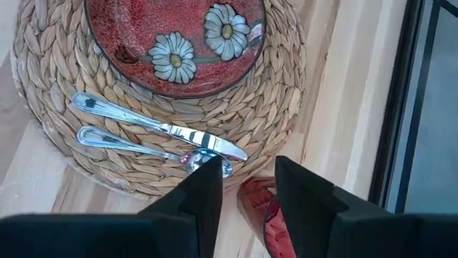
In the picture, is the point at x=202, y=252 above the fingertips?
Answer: no
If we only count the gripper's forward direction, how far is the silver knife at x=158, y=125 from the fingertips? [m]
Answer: 0.169 m
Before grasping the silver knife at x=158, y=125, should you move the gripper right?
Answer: no
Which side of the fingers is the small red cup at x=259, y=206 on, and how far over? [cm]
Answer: 2.0 cm right
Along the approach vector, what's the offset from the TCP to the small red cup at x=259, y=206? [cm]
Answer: 9.5 cm
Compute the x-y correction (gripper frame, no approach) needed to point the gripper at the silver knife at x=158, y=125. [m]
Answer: 0.096 m left, 0.039 m down
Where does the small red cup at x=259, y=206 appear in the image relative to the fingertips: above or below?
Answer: below
